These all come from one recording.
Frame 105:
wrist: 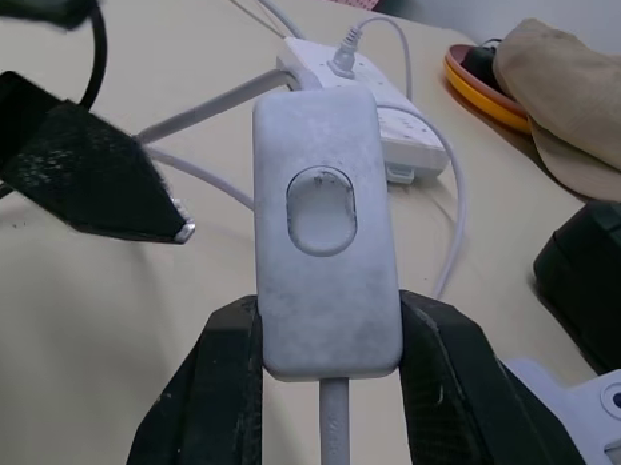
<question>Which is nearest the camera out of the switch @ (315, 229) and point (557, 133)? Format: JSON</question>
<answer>{"value": "switch @ (315, 229)"}</answer>
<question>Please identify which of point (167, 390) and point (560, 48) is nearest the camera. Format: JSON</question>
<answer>{"value": "point (167, 390)"}</answer>
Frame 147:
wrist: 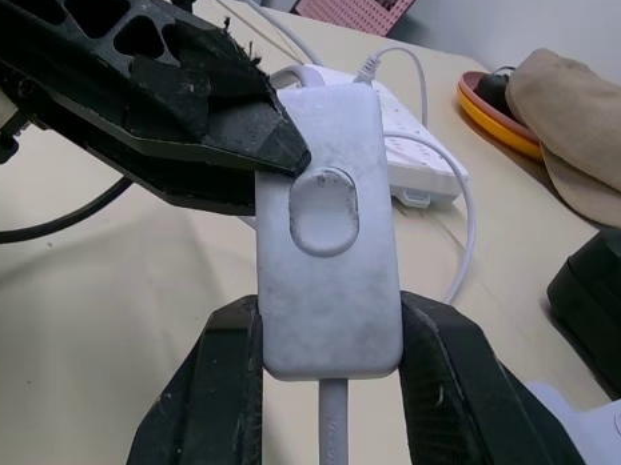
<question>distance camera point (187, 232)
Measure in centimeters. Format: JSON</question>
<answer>{"value_cm": 27.3}</answer>
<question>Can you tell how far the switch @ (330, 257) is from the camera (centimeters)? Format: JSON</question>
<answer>{"value_cm": 9.2}</answer>
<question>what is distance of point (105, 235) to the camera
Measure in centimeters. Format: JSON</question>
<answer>{"value_cm": 24.9}</answer>
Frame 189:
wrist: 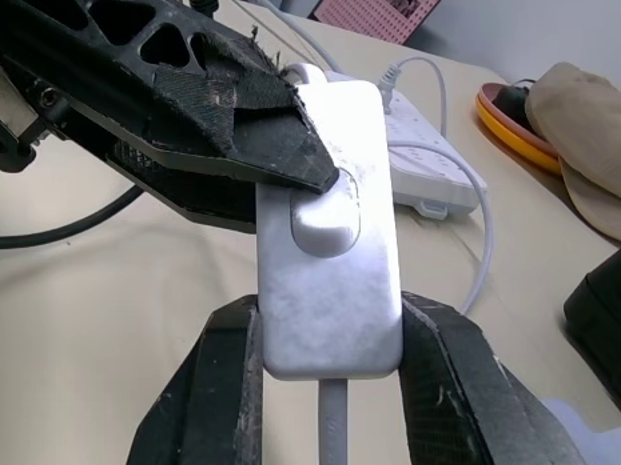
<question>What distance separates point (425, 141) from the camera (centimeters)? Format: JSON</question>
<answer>{"value_cm": 40.4}</answer>
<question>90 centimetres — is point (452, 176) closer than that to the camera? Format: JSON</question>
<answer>{"value": true}</answer>
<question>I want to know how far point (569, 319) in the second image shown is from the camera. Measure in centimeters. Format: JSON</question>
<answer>{"value_cm": 35.0}</answer>
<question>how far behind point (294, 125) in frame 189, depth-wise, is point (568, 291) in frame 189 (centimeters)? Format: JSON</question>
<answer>{"value_cm": 29.9}</answer>
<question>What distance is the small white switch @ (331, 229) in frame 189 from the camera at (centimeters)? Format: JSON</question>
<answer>{"value_cm": 9.2}</answer>
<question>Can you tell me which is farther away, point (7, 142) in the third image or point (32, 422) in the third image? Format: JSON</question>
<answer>{"value": "point (32, 422) in the third image"}</answer>
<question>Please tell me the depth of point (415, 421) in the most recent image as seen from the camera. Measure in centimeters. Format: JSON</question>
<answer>{"value_cm": 8.3}</answer>
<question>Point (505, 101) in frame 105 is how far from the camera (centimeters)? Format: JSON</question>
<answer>{"value_cm": 57.3}</answer>
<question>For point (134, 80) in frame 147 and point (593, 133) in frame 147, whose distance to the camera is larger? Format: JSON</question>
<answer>{"value": "point (593, 133) in frame 147"}</answer>
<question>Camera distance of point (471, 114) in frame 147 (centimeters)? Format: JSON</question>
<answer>{"value_cm": 61.4}</answer>
